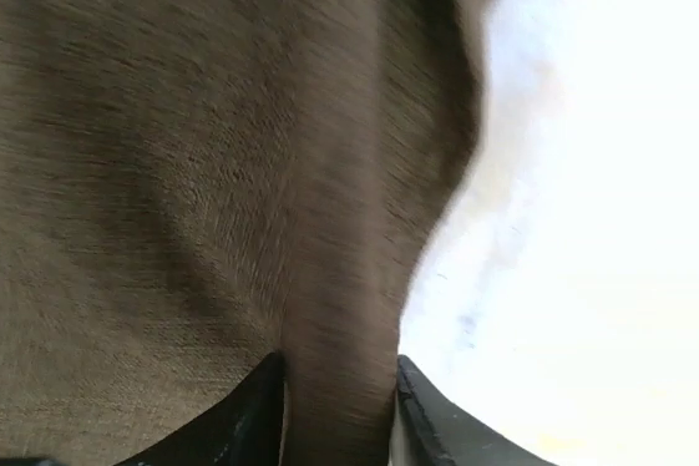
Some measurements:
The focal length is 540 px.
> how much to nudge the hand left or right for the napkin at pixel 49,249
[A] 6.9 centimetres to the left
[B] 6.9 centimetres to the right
[A] 6.9 centimetres to the left
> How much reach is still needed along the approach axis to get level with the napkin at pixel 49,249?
1.1 centimetres
